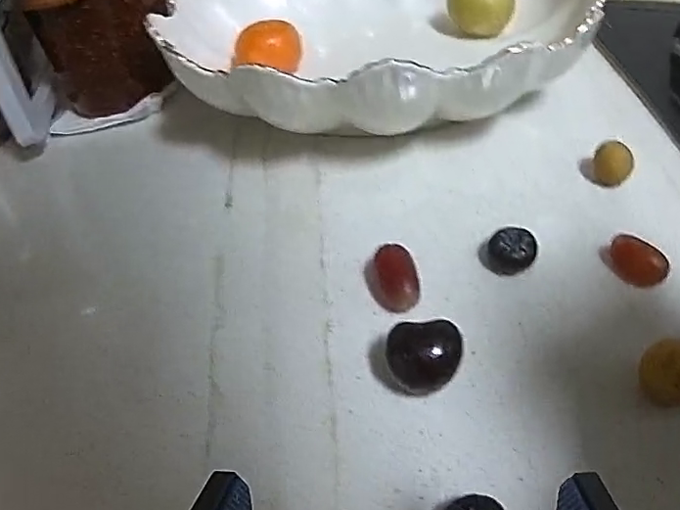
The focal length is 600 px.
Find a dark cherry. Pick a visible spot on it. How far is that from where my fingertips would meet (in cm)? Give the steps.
Where the fingertips would meet: pixel (401, 483), depth ≈ 13.1 cm
Dark cherry: pixel (423, 355), depth ≈ 21.2 cm
Forward = object depth - fingertip depth = 21.2 - 13.1 = 8.1 cm
Right of the fingertips ≈ 0.8 cm
Down from the fingertips ≈ -2.4 cm
Straight-line distance = √(forward² + right² + down²) = √(8.1² + 0.8² + (-2.4)²) = 8.5 cm
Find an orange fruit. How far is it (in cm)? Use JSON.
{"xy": [269, 45], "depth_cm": 33.8}
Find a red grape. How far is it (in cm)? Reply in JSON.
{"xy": [396, 275], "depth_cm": 24.4}
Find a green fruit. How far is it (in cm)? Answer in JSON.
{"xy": [481, 1], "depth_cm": 35.4}
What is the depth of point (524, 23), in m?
0.376
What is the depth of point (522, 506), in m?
0.195
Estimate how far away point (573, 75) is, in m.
0.366
